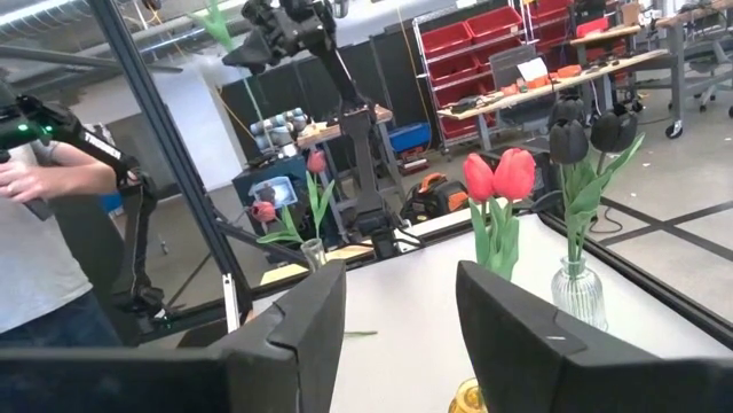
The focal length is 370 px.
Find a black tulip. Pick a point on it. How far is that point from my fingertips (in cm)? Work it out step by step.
Where the fingertips would meet: pixel (404, 272), depth: about 10.9 cm
Black tulip: pixel (568, 141), depth: about 35.7 cm
Forward = object depth - fingertip depth = 35.7 - 10.9 = 24.8 cm
Right of the fingertips: about 18.4 cm
Down from the fingertips: about -8.3 cm
Distance = sqrt(forward^2 + right^2 + down^2) = sqrt(24.8^2 + 18.4^2 + (-8.3)^2) = 32.0 cm
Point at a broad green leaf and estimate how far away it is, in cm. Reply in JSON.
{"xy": [477, 221], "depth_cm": 36.2}
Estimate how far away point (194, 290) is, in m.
3.261
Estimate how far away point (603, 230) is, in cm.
224.3
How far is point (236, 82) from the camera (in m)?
4.830
